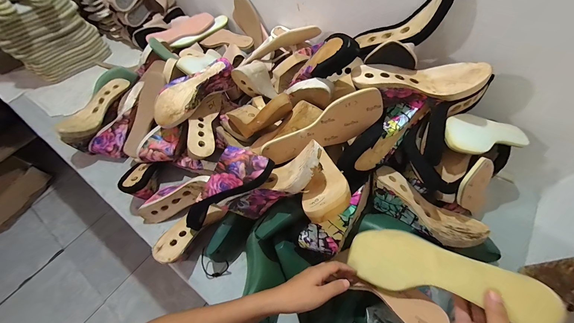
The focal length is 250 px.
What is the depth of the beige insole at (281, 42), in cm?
68.2
